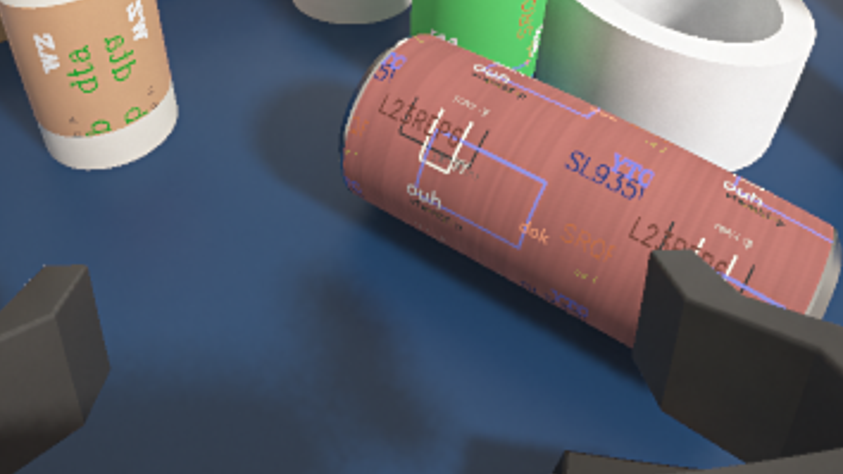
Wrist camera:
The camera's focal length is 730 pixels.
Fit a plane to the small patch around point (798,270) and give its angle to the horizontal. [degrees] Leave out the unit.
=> 21
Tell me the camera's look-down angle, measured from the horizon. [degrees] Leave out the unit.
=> 48
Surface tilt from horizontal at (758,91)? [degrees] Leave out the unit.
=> 90
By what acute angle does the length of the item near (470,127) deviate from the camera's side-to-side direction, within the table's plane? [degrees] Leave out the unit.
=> 34
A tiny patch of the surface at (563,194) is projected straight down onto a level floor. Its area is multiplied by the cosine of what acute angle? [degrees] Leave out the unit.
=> 43
